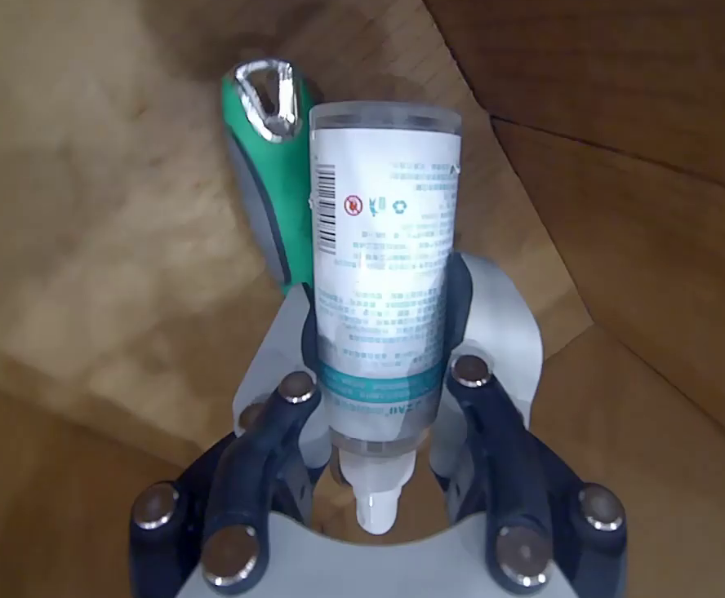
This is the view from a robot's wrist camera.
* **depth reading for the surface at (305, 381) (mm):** 91
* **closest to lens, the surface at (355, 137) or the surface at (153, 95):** surface at (355, 137)
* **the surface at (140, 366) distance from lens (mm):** 214
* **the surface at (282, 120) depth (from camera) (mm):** 144
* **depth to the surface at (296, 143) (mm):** 149
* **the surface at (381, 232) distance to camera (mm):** 101
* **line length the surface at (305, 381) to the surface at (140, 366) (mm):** 160
